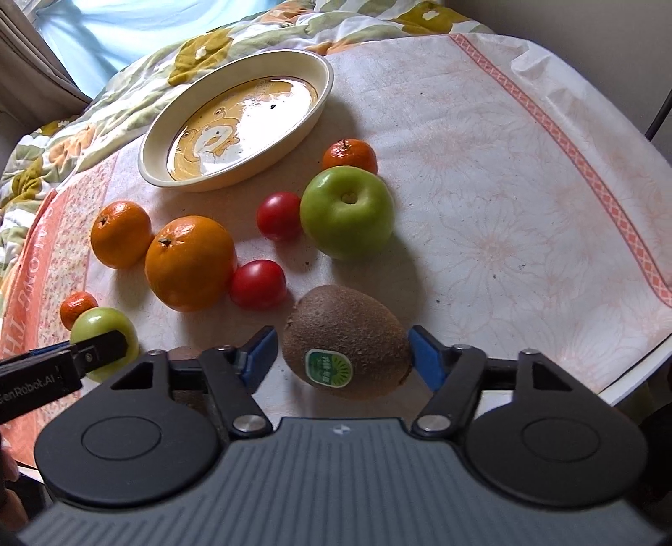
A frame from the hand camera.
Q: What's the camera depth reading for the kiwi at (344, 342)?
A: Around 11 cm.
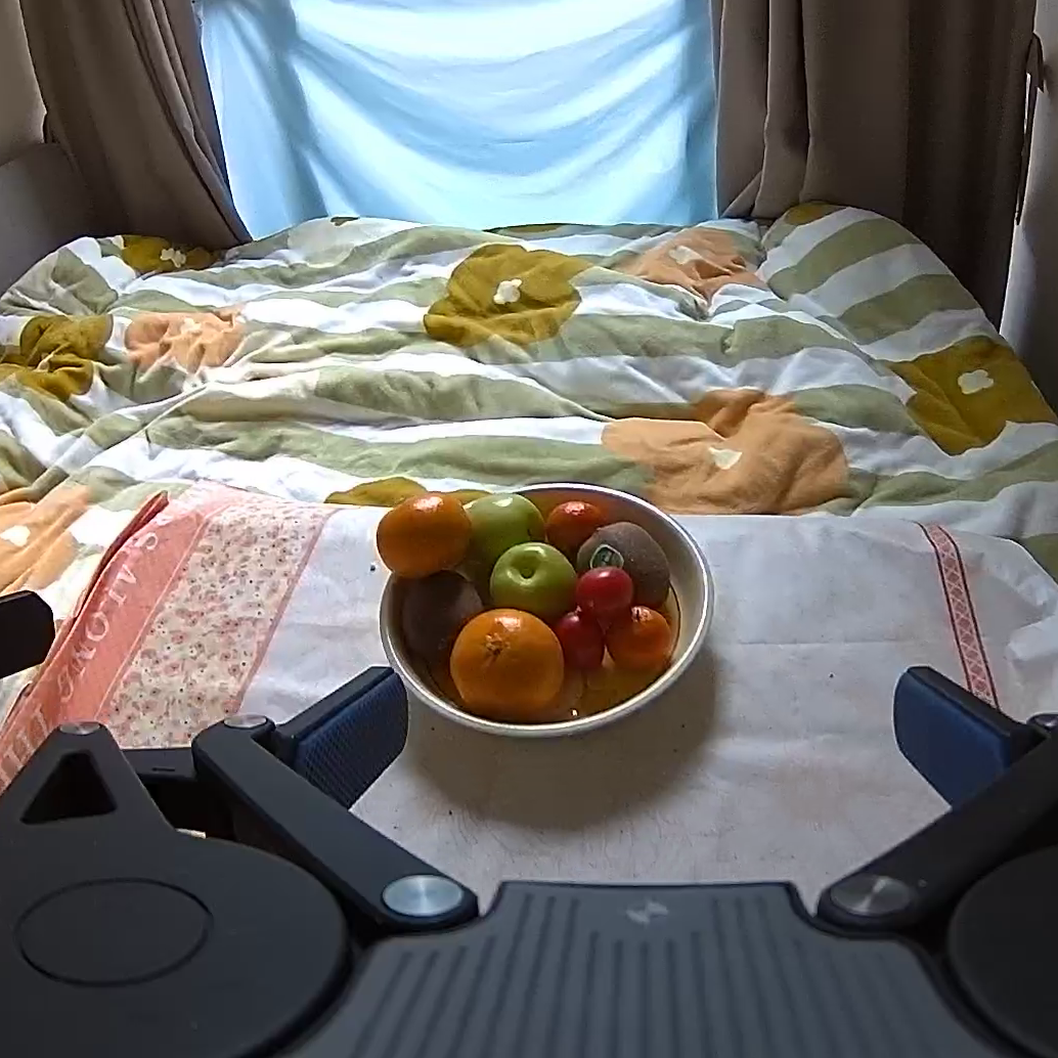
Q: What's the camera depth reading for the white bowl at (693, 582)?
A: Around 47 cm.
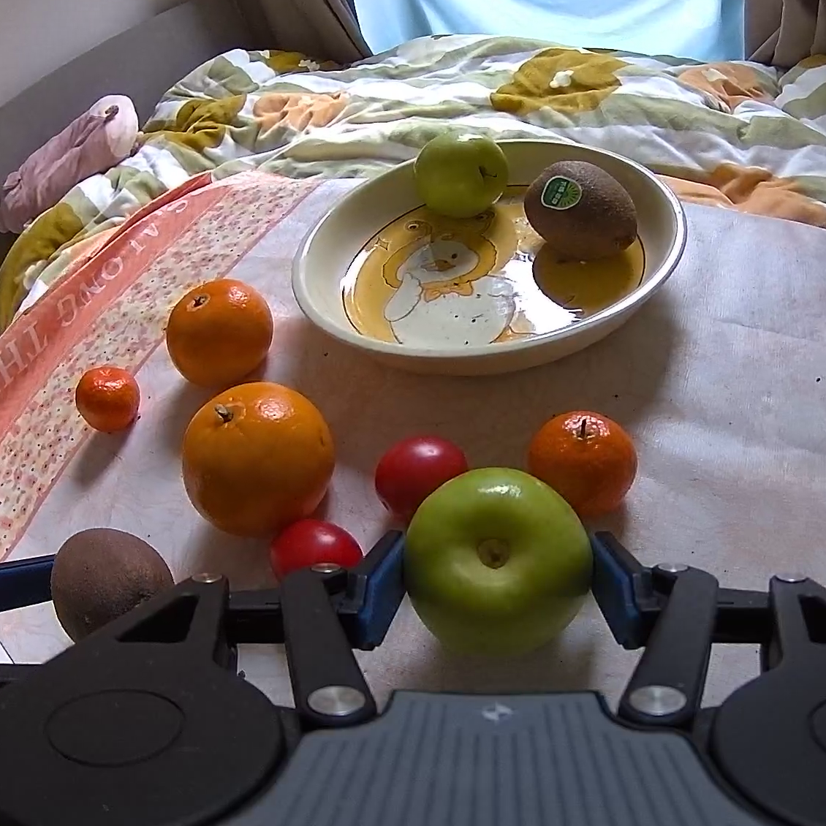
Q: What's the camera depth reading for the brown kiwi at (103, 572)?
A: Around 14 cm.
